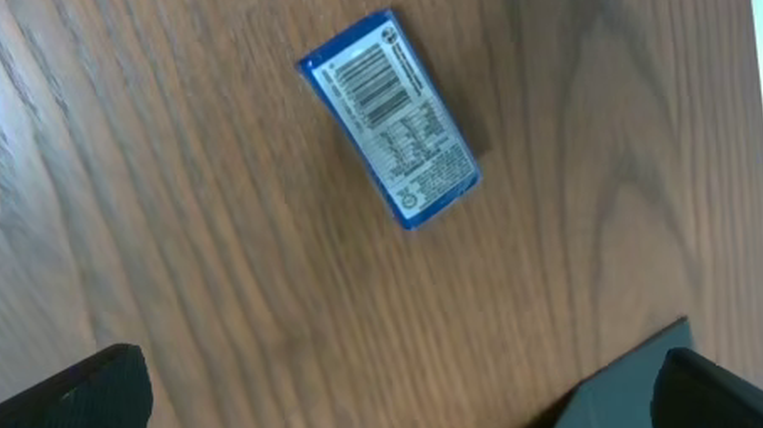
Prompt: what correction lines the end effector up with the blue packet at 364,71? horizontal and vertical
Response: 1.1 cm left, 2.2 cm up

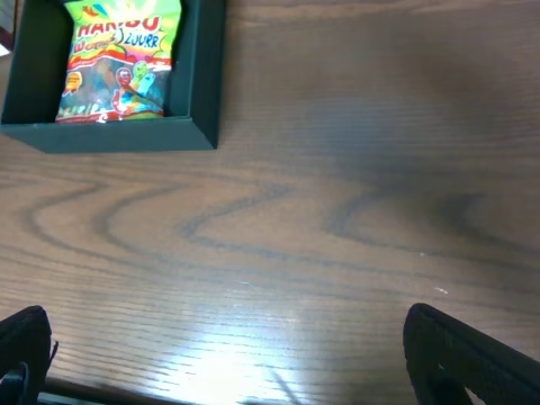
Prompt: what correction lines the end effector up with the packet at 126,28? horizontal and vertical
Response: 10.7 cm left, 7.8 cm up

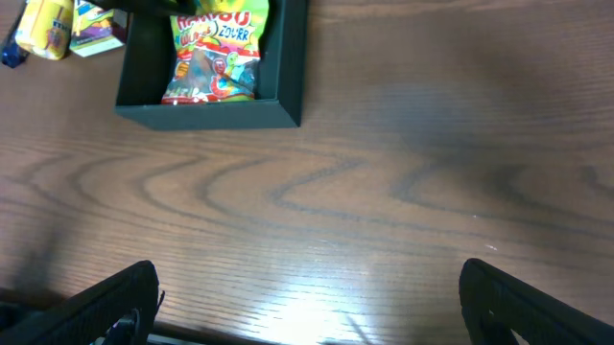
Prompt: what correction lines the end effector up with the packet at 216,36? horizontal and vertical
Response: 11.5 cm left, 6.3 cm up

